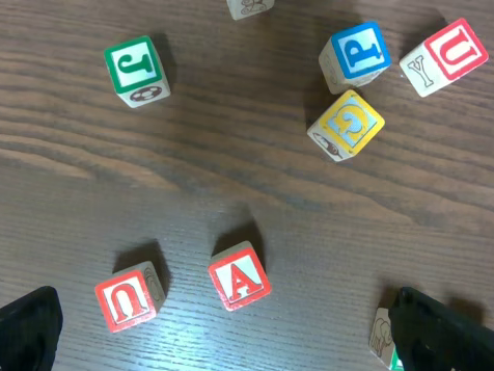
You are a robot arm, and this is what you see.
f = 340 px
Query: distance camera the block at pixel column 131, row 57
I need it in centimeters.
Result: 20.5
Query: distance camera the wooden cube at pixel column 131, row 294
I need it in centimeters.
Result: 20.0
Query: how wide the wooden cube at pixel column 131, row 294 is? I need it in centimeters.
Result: 3.7
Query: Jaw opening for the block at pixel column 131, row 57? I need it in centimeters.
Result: 3.1
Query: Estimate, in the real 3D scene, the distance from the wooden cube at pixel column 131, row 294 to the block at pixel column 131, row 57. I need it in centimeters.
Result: 14.3
